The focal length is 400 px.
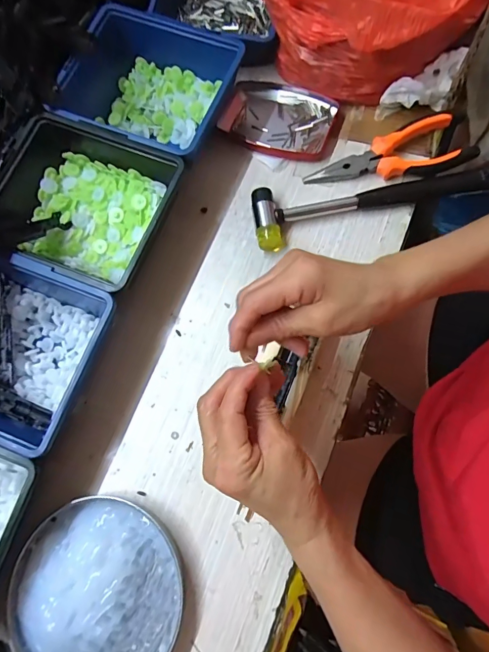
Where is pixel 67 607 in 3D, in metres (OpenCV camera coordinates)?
(-0.140, 0.222, 0.318)

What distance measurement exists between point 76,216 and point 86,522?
11.49 inches

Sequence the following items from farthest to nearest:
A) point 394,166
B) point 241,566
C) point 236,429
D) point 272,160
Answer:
point 272,160, point 394,166, point 241,566, point 236,429

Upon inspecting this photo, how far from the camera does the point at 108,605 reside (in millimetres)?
319

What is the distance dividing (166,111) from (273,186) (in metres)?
0.157

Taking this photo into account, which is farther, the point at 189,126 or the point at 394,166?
the point at 189,126

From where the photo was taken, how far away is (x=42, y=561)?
1.105 ft

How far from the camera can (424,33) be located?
1.134 ft

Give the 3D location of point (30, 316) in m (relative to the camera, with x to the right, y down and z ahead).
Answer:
(-0.216, -0.010, 0.404)

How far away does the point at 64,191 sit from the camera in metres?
0.420

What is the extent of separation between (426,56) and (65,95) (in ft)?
1.170

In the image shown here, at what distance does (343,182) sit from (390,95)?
0.321 ft

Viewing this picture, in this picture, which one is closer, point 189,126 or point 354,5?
point 354,5

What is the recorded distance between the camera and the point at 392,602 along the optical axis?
26.4 centimetres

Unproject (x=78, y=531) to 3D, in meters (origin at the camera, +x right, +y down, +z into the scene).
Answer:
(-0.140, 0.173, 0.339)

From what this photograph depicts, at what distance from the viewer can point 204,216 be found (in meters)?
0.432

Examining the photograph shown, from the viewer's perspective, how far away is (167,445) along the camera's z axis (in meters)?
0.366

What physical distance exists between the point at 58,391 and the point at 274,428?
0.685 ft

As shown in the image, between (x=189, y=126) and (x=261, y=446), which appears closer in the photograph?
(x=261, y=446)

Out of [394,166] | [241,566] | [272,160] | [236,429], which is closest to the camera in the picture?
[236,429]

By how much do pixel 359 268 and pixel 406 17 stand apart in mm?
244

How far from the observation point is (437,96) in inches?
15.69

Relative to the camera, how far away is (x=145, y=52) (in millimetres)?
450
